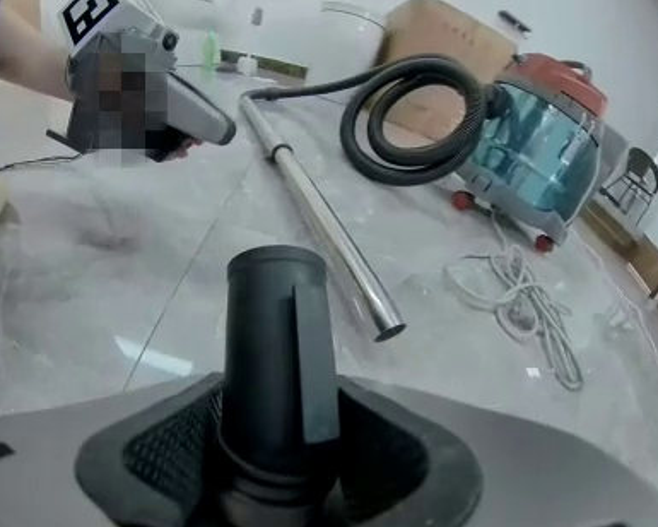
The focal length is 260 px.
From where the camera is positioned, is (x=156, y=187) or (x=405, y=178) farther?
(x=405, y=178)

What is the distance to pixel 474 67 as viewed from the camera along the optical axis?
3.290 feet

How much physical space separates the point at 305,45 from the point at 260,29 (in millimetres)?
363

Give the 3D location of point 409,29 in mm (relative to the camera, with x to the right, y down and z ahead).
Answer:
(418, -1044, 929)

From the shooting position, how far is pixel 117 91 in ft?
0.418

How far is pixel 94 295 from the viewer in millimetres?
167

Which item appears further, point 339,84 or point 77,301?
point 339,84

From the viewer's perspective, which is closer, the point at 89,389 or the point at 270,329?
the point at 270,329

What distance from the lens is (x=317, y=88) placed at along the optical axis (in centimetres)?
85.4

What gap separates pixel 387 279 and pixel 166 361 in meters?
0.253

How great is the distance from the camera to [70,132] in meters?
0.139

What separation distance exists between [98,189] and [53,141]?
0.235 m

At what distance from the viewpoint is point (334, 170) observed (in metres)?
0.516

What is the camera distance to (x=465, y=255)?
1.464 ft

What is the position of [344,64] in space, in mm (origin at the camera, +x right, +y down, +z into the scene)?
(112, -964, 1075)

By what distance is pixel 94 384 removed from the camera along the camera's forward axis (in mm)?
126

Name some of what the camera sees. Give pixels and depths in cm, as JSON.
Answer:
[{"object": "black nozzle", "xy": [277, 337], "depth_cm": 8.5}]

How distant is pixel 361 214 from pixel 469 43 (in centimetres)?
123.0
